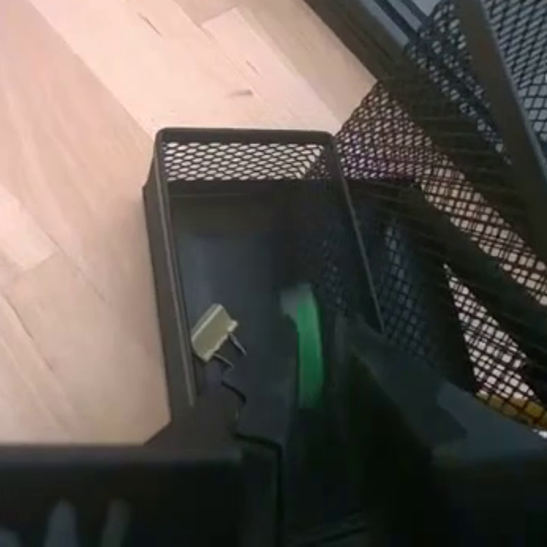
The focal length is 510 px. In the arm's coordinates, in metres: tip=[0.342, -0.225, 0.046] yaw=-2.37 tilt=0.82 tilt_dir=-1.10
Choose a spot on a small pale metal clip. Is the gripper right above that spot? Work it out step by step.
Small pale metal clip: at (214, 334)
Where the gripper would land: (249, 387)
Offset right in the picture ≈ -0.013 m
Offset up in the picture ≈ 0.014 m
Picture right, in the arm's axes = (cos(yaw), sin(yaw)) = (cos(-2.37), sin(-2.37)) = (-0.717, -0.697)
Picture up, in the arm's axes = (-sin(yaw), cos(yaw)) = (0.697, -0.717)
Move = offset right × picture right + offset up × picture up = -0.013 × (-0.717, -0.697) + 0.014 × (0.697, -0.717) = (0.019, -0.001) m
Target = tip + move = (0.342, -0.225) + (0.019, -0.001) = (0.361, -0.226) m
Length of the move = √(0.019² + (-0.001)²) = 0.019 m
Lined up (within 0.02 m)? 0.019 < 0.02, so yes
